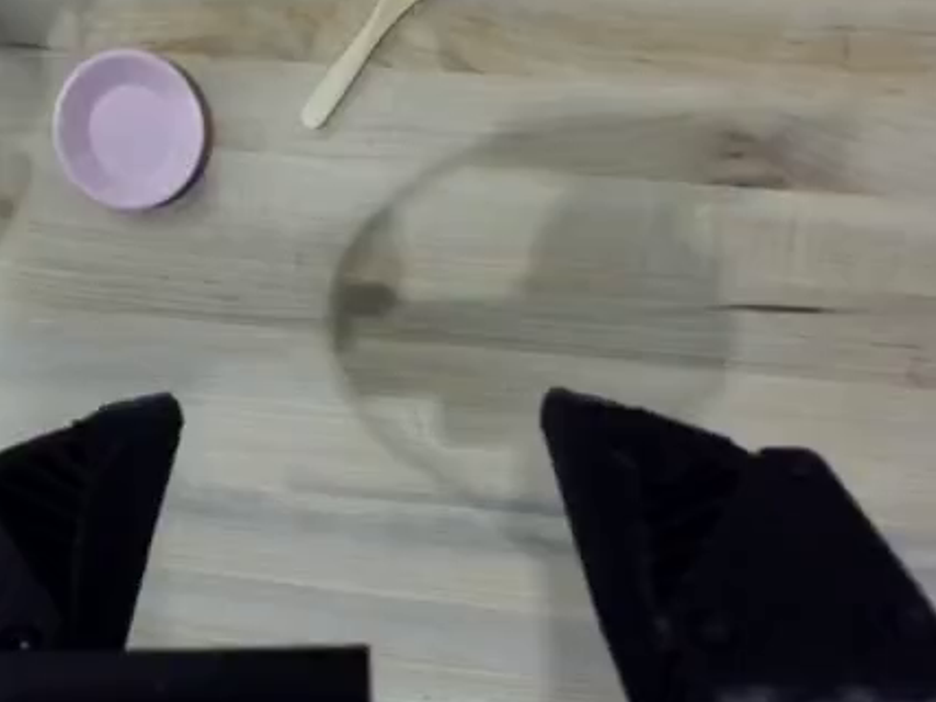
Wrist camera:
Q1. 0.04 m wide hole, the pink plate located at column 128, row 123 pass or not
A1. No.

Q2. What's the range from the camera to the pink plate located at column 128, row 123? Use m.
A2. 0.413 m.

